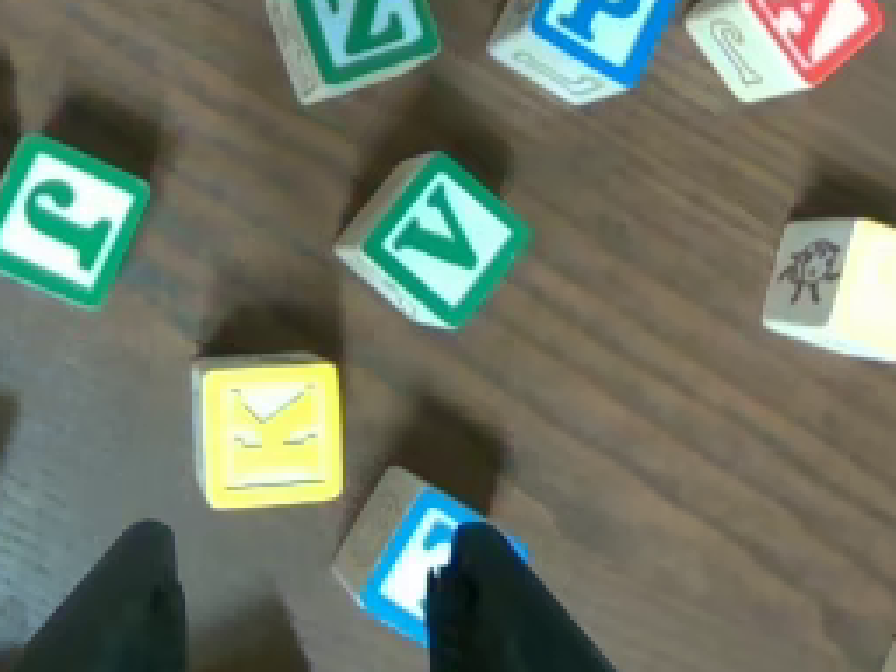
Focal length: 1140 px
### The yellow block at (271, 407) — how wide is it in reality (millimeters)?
32 mm

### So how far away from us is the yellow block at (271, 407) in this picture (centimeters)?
25.0 cm

